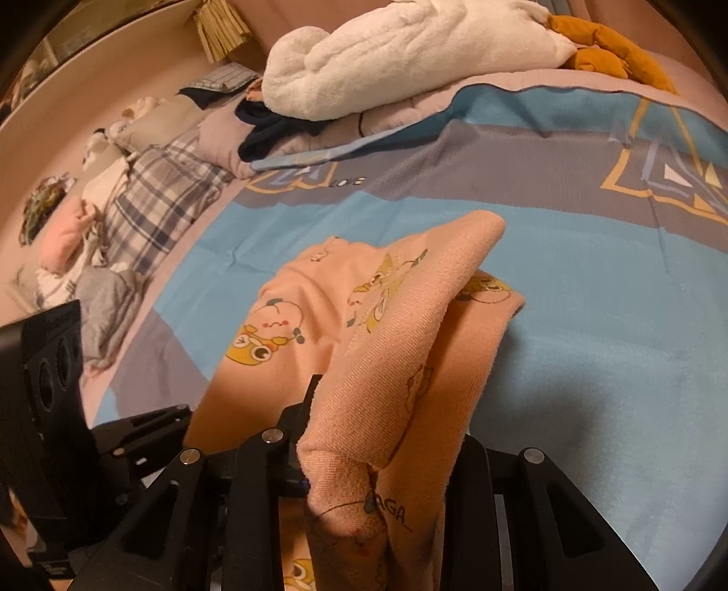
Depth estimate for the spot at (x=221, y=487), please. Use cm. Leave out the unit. 6.3
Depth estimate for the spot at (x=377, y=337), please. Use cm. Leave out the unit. 7.3
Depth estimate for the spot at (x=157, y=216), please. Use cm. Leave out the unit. 57.1
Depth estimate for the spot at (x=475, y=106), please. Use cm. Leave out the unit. 26.2
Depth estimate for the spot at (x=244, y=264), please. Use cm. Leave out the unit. 33.0
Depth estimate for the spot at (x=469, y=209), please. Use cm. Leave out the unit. 21.9
